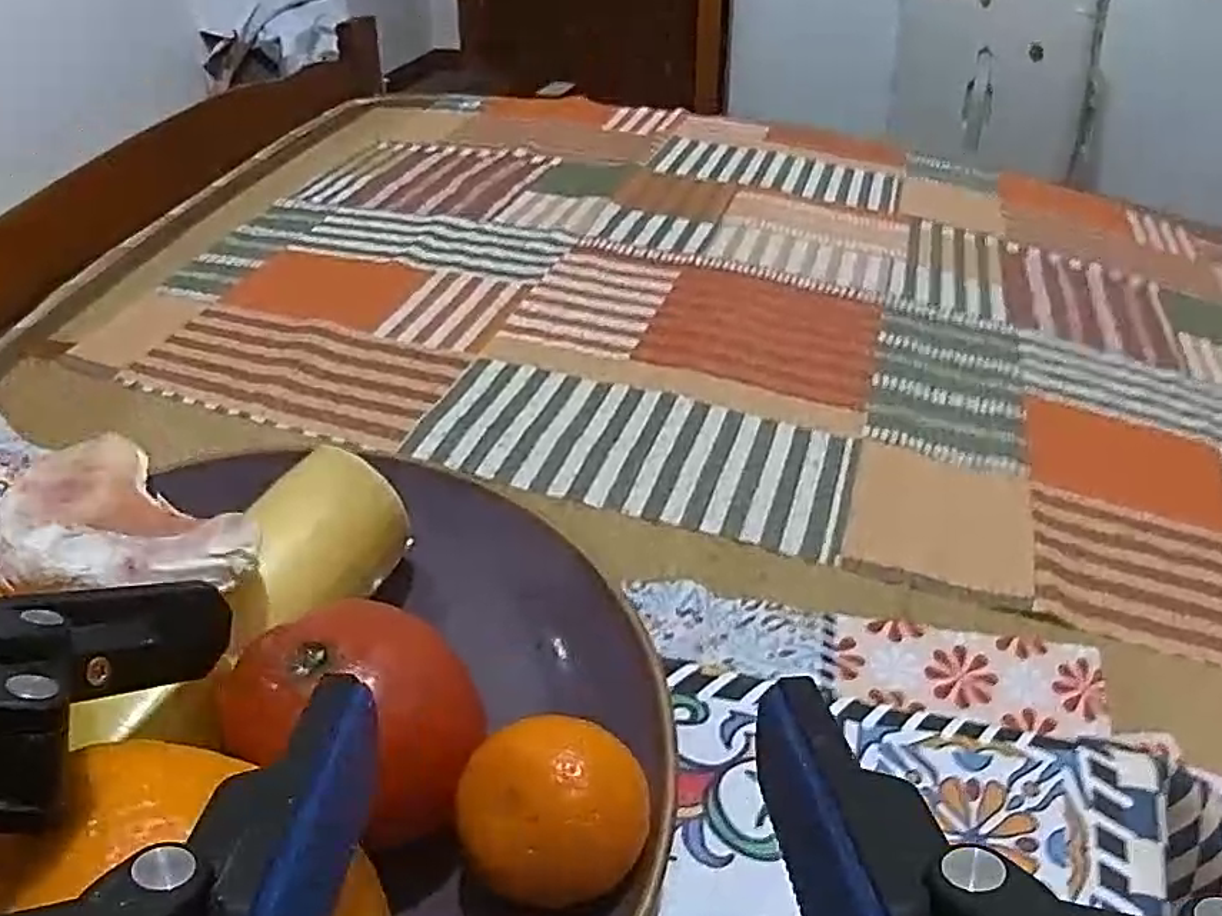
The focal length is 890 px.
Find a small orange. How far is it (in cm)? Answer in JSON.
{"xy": [550, 790], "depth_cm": 13.7}
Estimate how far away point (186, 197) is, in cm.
93.7
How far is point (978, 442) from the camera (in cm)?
57.6
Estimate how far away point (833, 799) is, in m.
0.090
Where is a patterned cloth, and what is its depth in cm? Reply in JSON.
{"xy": [812, 346], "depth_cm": 67.1}
